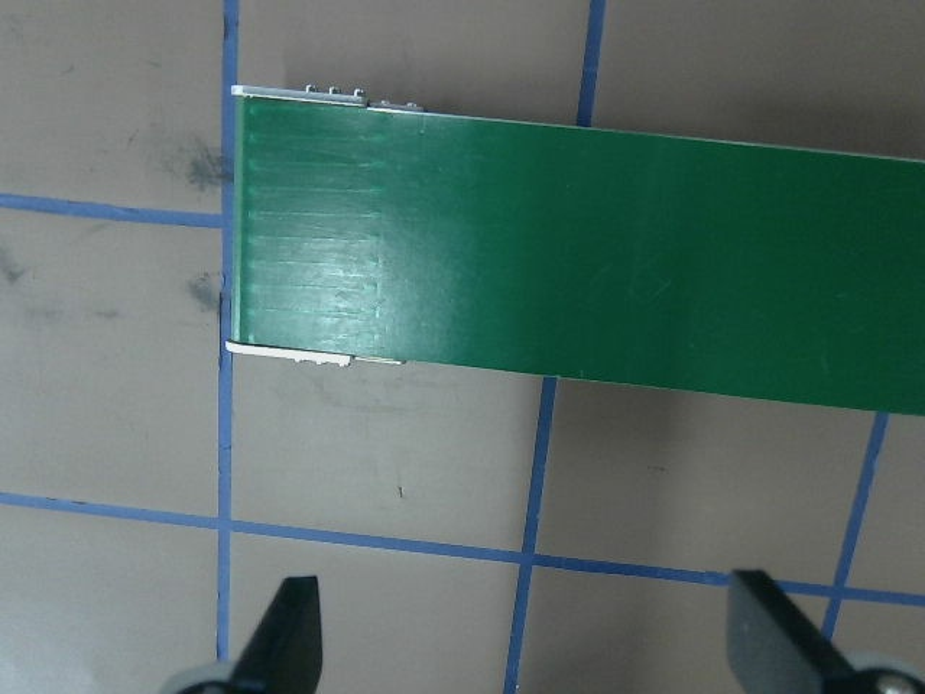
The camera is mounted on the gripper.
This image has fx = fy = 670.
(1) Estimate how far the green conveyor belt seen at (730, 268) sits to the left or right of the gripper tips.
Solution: 144 millimeters right
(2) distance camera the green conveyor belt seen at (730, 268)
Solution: 397 millimeters
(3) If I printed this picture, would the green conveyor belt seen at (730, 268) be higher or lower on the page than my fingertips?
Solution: higher
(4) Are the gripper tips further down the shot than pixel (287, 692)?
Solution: no
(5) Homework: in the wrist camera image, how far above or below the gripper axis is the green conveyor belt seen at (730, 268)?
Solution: 80 millimeters up
